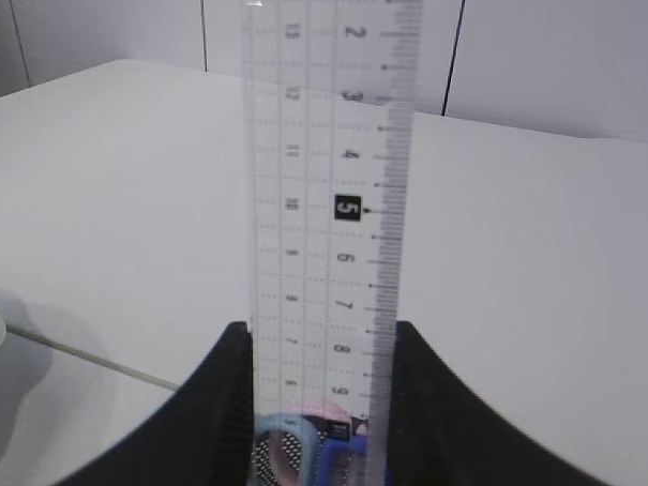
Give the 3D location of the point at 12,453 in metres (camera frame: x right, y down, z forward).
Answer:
(-0.159, 0.107, 0.272)

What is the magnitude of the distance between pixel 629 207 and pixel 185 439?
0.554 m

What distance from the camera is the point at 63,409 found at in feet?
0.972

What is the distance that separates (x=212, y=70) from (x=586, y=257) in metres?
0.653

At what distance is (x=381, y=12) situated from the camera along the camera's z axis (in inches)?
3.52

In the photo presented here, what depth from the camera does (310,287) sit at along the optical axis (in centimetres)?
10.3

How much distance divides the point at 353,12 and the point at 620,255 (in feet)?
1.436

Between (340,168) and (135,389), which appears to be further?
(135,389)

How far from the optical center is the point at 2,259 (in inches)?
16.17

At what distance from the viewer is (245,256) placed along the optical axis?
0.425 metres

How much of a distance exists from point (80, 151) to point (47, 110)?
156 mm

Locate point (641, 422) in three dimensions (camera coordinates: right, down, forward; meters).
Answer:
(0.177, 0.100, 0.300)

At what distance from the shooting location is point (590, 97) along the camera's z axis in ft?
2.242

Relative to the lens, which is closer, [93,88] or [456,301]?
[456,301]

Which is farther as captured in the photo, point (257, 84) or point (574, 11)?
point (574, 11)

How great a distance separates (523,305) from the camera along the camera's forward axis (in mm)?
385

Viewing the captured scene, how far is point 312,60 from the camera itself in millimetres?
91
